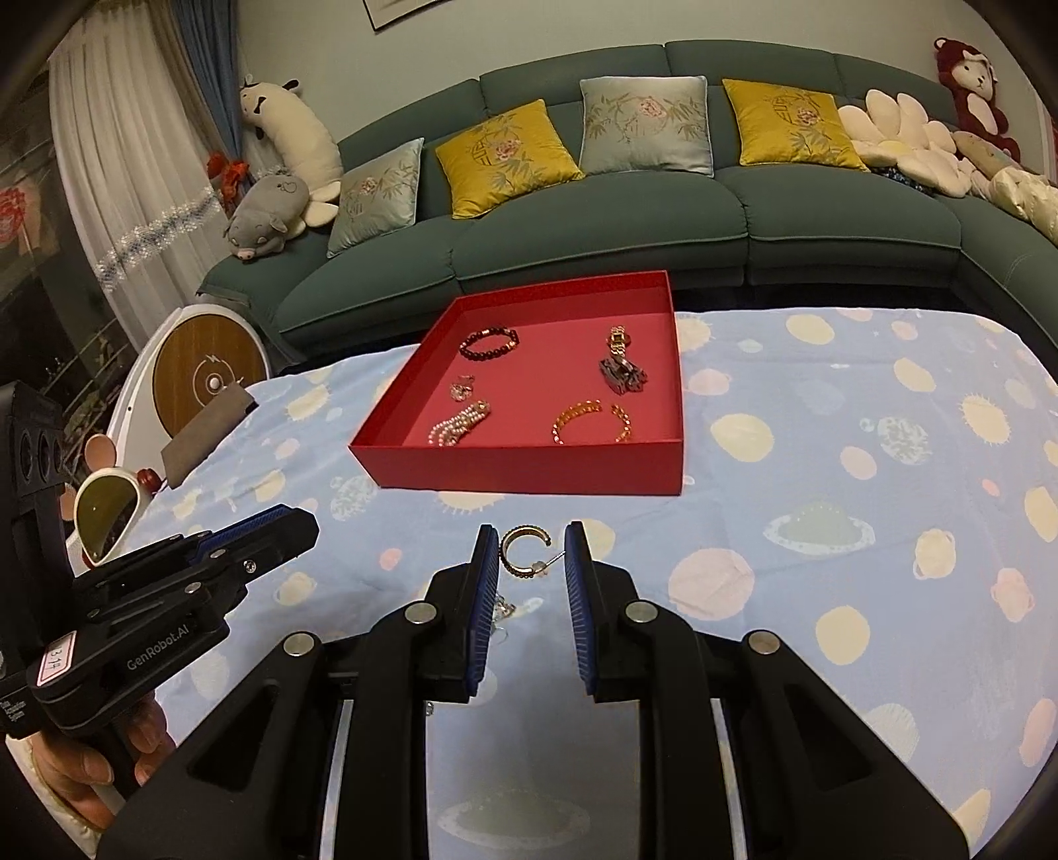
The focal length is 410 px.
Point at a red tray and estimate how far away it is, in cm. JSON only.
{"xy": [563, 321], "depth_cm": 44.2}
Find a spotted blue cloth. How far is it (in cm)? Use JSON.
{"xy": [868, 509], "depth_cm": 18.6}
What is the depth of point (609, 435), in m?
0.300
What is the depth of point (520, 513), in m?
0.270
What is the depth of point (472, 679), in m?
0.069
